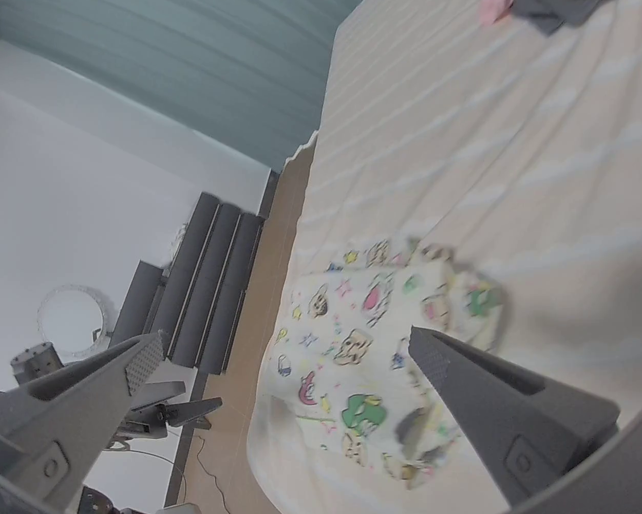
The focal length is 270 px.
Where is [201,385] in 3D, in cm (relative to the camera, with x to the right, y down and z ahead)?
(-86.1, 101.0, 184.7)

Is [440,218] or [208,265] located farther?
[208,265]

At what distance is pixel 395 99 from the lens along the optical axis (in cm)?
43.2

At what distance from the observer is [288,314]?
438mm

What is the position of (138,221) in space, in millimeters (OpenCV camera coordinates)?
(-1314, -212, 1642)

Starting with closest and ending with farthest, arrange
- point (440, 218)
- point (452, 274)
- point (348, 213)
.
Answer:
1. point (452, 274)
2. point (440, 218)
3. point (348, 213)

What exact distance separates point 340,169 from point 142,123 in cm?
188.8

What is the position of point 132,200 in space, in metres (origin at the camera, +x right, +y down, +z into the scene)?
(-1.368, -0.369, 1.609)

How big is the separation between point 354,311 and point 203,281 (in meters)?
1.600

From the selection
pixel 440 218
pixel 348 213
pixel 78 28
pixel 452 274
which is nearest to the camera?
pixel 452 274

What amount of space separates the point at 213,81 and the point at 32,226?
5.480 feet

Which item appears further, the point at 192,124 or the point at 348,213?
the point at 192,124

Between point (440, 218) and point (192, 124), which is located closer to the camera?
point (440, 218)

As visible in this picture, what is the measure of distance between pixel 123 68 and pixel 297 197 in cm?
156.8

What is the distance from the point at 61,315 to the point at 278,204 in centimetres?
178.1

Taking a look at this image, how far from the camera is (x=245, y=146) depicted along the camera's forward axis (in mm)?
1960

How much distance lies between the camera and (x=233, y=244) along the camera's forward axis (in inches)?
73.82

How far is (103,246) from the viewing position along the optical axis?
1.509 metres

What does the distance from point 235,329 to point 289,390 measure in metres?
1.569

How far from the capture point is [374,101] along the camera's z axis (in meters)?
0.494

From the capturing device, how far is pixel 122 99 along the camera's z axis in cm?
144.6

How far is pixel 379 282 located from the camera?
28.2cm

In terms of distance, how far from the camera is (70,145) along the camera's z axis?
50.98 inches
